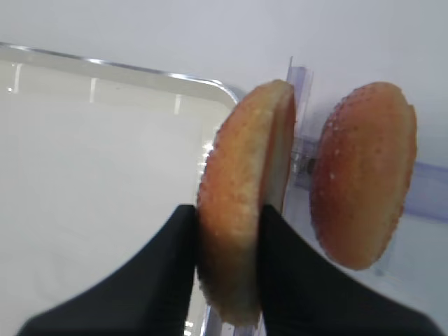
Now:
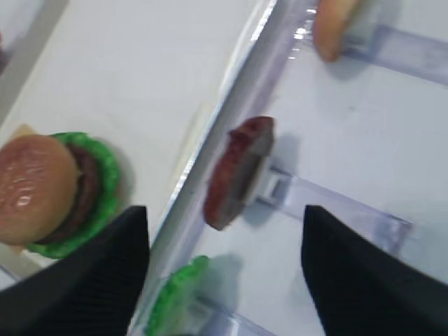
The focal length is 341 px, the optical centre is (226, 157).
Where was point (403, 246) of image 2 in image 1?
out of view
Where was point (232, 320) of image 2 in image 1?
out of view
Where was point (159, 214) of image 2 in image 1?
out of view
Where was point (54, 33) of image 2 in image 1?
out of view
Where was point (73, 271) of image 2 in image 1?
on the gripper
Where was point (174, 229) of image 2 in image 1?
out of view
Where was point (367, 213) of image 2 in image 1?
out of view
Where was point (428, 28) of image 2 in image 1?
out of view
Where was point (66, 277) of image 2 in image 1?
on the gripper
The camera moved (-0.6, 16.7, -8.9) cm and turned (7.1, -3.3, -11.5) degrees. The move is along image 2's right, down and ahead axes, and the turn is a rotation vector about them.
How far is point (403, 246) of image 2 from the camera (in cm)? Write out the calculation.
In image 1: out of view, so can't triangulate
Depth by eye ≈ 26.5 cm
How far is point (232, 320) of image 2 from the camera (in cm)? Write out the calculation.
In image 1: out of view, so can't triangulate
Depth by eye ≈ 29.0 cm
